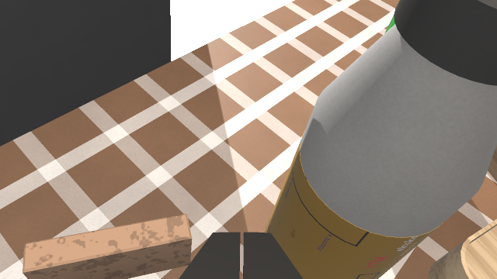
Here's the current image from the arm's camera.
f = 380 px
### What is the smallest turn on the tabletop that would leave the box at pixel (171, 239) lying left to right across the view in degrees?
16°

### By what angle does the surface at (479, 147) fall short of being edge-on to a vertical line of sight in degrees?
19°

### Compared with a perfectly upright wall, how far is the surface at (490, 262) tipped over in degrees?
90°

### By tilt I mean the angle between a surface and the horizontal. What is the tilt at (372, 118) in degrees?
70°

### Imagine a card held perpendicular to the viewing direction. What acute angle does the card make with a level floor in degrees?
40°

